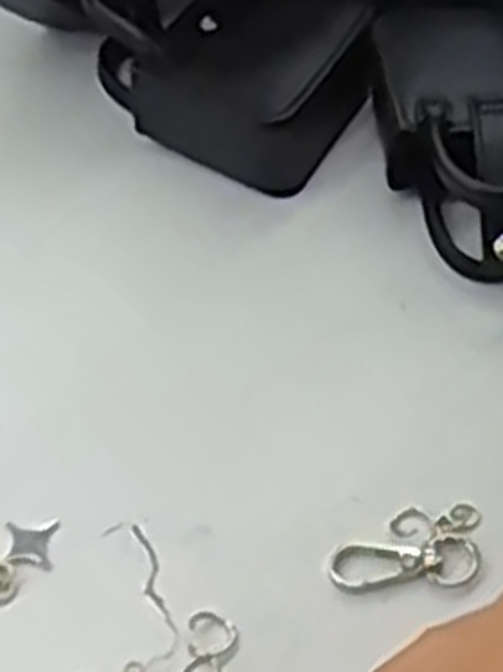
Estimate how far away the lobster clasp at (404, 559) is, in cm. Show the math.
Edges: (327, 568), (480, 558)
True span ≈ 4.1 cm
Span in pixels = √((480 - 327)² + (568 - 558)²) = 153 px
Focal length ≈ 1240 px
Distance = focal length · true span / span in pixels = 1240 · 4.1 / 153 = 33.2 cm
